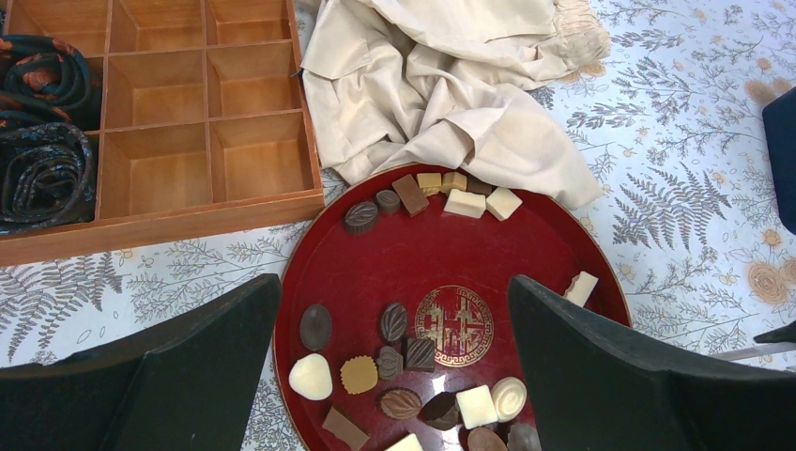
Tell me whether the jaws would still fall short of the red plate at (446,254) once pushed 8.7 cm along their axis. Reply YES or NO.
YES.
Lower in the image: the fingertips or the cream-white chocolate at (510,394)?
The cream-white chocolate at (510,394).
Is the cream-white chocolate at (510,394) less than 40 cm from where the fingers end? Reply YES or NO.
YES.
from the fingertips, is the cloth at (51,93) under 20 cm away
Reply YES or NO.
NO.
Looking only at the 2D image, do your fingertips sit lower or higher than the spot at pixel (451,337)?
Higher.
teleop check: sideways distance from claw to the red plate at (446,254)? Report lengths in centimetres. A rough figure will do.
Right by 4 cm.
